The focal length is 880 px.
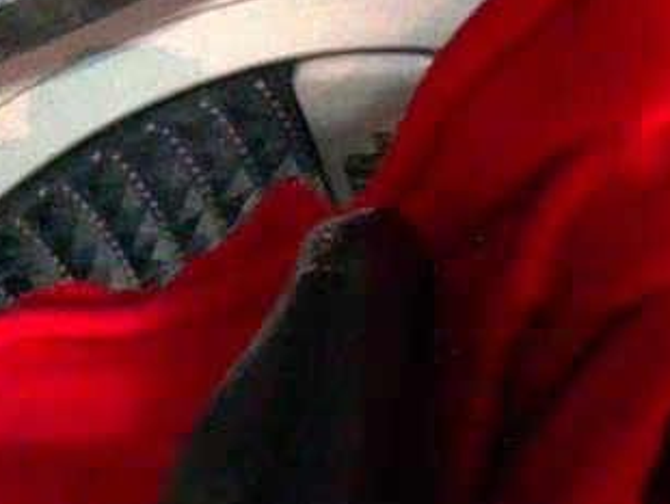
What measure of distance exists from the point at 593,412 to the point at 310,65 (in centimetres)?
46.8

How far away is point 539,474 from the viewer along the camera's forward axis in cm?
7.1

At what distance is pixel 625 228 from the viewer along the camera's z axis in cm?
6.8

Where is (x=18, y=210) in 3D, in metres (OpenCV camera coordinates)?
(-0.163, -0.023, 0.480)

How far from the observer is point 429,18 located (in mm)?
459

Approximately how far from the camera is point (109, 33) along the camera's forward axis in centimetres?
42.7

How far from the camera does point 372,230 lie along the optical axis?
0.079 metres

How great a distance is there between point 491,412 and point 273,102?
470mm

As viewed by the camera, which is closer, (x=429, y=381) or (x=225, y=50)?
(x=429, y=381)

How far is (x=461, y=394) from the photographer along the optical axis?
76 millimetres

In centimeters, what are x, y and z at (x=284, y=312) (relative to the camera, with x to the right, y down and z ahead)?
(-0.4, 0.5, 7.5)

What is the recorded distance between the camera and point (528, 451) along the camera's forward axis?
7.2cm

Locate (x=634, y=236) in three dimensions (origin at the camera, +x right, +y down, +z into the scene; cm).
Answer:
(2.3, -0.1, 6.7)

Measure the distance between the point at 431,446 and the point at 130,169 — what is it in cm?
48.1

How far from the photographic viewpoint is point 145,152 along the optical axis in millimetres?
528

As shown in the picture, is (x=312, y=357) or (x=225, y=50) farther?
(x=225, y=50)

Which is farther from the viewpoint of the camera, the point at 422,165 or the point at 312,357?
the point at 422,165

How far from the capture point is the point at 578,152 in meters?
0.075

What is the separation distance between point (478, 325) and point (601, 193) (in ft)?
0.052

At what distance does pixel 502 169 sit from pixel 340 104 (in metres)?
0.461

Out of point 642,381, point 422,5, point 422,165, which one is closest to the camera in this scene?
point 642,381

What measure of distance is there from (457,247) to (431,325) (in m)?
0.010

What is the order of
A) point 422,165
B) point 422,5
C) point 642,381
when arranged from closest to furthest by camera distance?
point 642,381 → point 422,165 → point 422,5
